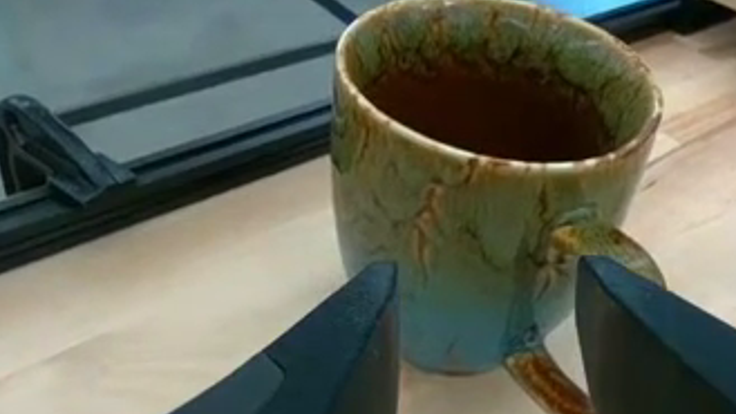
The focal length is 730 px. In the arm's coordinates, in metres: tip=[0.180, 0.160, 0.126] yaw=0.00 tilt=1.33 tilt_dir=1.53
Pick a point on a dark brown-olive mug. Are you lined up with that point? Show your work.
Dark brown-olive mug: at (484, 180)
Spot straight below the gripper: below the image
Gap right in the image ≈ 0.010 m
Gap up in the image ≈ 0.070 m
Image right, in the arm's axes = (cos(yaw), sin(yaw)) = (cos(0.00), sin(0.00)) = (1.000, 0.000)
Image up, in the arm's axes = (-sin(yaw), cos(yaw)) = (0.000, 1.000)
Move = gap right * image right + gap up * image up = 0.010 * (1.000, 0.000) + 0.070 * (0.000, 1.000) = (0.010, 0.070) m
New position = tip + move = (0.180, 0.160) + (0.010, 0.070) = (0.190, 0.230) m
Length of the move = sqrt(0.010^2 + 0.070^2) = 0.071 m
Lined up (within 0.02 m)? 0.071 >= 0.02, so no
